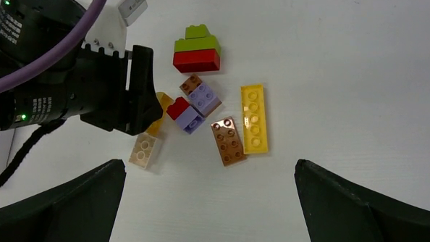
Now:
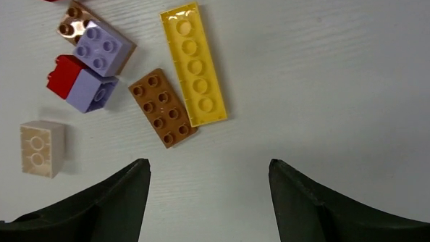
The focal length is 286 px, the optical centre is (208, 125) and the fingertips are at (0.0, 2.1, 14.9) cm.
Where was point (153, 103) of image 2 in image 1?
[223, 135]
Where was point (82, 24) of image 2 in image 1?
[196, 85]
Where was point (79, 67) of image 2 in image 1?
[189, 104]
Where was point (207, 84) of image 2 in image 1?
[259, 129]
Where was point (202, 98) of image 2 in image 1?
[254, 137]
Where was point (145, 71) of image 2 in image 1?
[222, 117]
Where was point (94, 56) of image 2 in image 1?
[199, 100]
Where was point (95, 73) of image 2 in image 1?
[196, 109]
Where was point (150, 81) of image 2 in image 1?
[224, 122]
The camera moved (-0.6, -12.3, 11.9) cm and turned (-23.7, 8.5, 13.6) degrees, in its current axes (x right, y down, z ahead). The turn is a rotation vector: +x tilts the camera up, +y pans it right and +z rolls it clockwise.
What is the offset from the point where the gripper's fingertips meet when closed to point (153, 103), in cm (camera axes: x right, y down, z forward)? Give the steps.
Match in image 1: (223, 135)
Lens distortion: small
Corrected for the turn = (223, 135) rotated by (23.7, -8.5, -13.6) degrees = (167, 13)
Parallax in y = 13 - 103 = -90 px
Pixels from centre = 13 - 125 = -112 px
Depth = (focal length × move down - pixels from centre × move ahead) / parallax = (286 × (-12.3) - (-112) × 11.9) / (-90) = (-3517.8 - (-1332.8)) / (-90) = -2185 / (-90) = 24.3 cm
Right of the camera = (x - centre x) × depth / focal length = (153 - 208) × 24.3 / 286 = -4.7 cm
Down from the camera = (y - centre y) × depth / focal length = (103 - 125) × 24.3 / 286 = -1.9 cm
Offset = (right, down, depth) - fingertips = (-4.7, -1.9, 24.3) - (0.0, 2.1, 14.9) = (-4.7, -4.0, 9.4) cm
Would closing now pinch that exact spot? no
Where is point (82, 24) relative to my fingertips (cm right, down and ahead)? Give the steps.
Match in image 1: (196, 85)
Lens distortion: small
Corrected for the turn = (196, 85) rotated by (23.7, -8.5, -13.6) degrees = (120, -42)
Parallax in y = -42 - 24 = -66 px
Pixels from centre = -42 - 125 = -167 px
Depth = (focal length × move down - pixels from centre × move ahead) / parallax = (286 × (-12.3) - (-167) × 11.9) / (-66) = (-3517.8 - (-1987.3)) / (-66) = -1530.5 / (-66) = 23.2 cm
Right of the camera = (x - centre x) × depth / focal length = (82 - 208) × 23.2 / 286 = -10.2 cm
Down from the camera = (y - centre y) × depth / focal length = (24 - 125) × 23.2 / 286 = -8.2 cm
Offset = (right, down, depth) - fingertips = (-10.2, -8.2, 23.2) - (0.0, 2.1, 14.9) = (-10.2, -10.3, 8.3) cm
Would closing now pinch that exact spot? no
